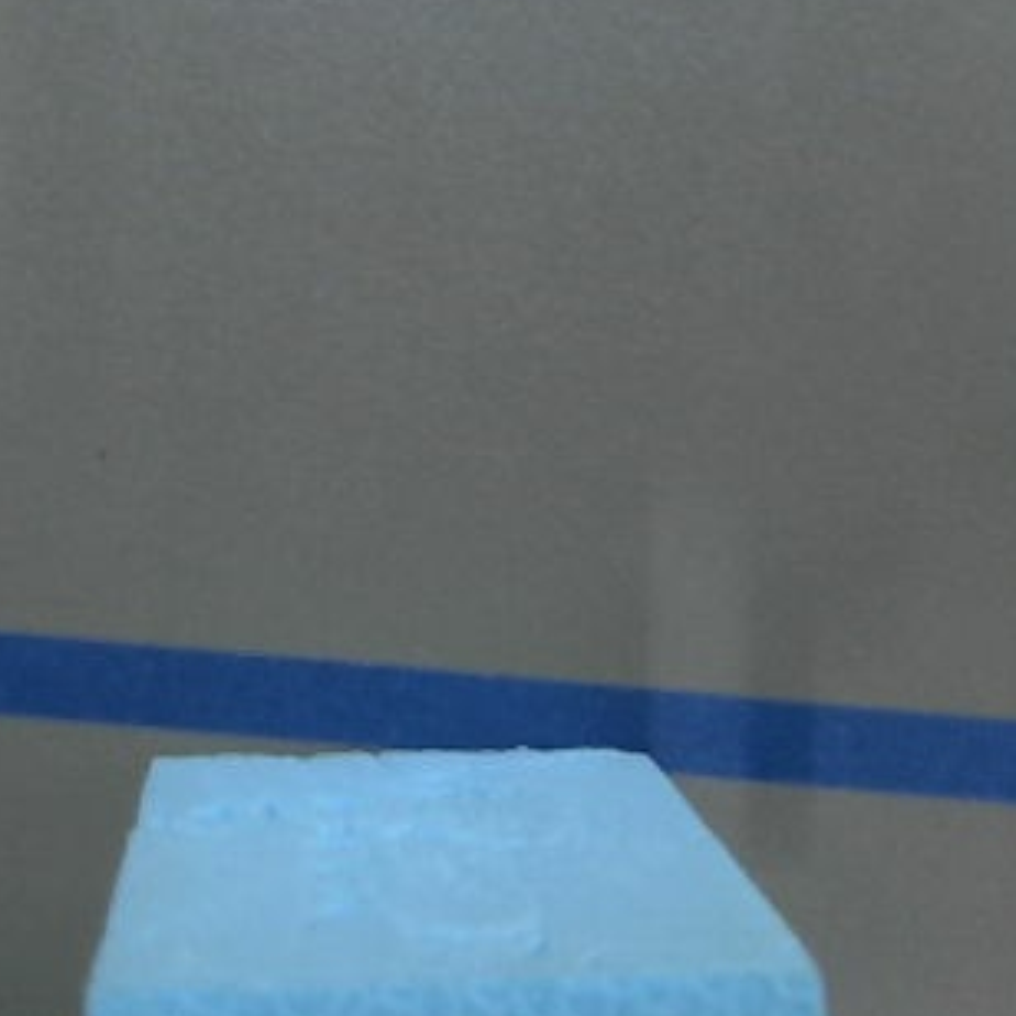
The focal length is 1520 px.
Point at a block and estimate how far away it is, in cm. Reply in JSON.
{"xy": [351, 931], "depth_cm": 12.7}
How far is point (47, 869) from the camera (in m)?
0.183
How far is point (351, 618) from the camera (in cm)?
18.2
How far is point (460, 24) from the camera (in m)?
0.180
